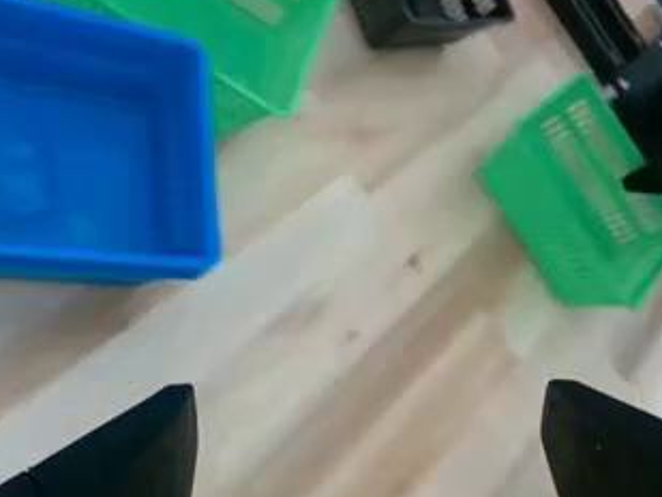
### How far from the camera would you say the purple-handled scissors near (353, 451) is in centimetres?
I can't find the purple-handled scissors in this picture.

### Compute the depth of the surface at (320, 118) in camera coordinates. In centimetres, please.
roughly 46.4 centimeters

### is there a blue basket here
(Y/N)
Y

